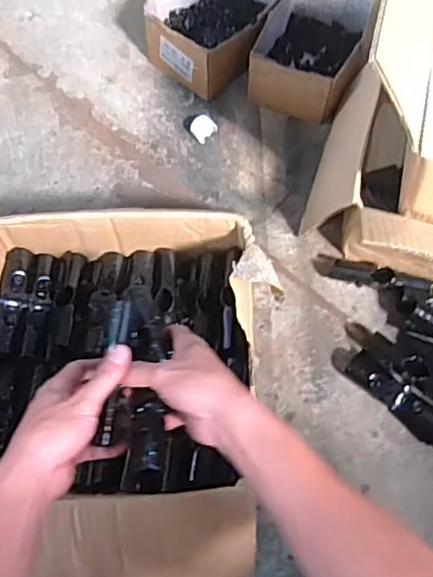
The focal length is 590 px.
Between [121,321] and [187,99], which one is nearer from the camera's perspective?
[121,321]

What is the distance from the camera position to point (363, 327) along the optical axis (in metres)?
0.760

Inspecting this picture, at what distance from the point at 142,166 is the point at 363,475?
1.692ft

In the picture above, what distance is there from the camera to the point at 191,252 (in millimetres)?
754

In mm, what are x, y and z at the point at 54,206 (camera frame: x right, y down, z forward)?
(-233, -121, 848)

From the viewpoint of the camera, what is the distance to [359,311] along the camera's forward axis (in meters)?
0.770

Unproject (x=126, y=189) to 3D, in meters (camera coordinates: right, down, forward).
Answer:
(-0.131, -0.146, 0.850)

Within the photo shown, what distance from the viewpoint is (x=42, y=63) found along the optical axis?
0.951 m

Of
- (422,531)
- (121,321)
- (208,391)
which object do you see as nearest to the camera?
(208,391)

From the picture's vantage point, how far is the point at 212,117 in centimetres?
89.5

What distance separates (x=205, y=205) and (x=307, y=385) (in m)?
0.291

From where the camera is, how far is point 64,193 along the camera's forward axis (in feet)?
2.800

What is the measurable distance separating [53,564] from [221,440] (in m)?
0.248

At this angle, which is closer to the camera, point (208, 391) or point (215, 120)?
point (208, 391)

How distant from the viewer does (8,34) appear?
97.6 centimetres

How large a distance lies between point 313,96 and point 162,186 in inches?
10.07

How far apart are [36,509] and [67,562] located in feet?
0.577

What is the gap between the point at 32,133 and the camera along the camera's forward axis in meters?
0.893

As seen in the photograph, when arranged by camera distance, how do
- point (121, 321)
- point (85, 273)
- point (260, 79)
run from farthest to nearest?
1. point (260, 79)
2. point (85, 273)
3. point (121, 321)

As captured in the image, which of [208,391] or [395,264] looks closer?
[208,391]

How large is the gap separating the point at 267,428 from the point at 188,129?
0.565m

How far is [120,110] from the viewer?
2.977ft

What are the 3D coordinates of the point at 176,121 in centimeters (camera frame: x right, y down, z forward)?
(-6.3, -26.1, 89.7)
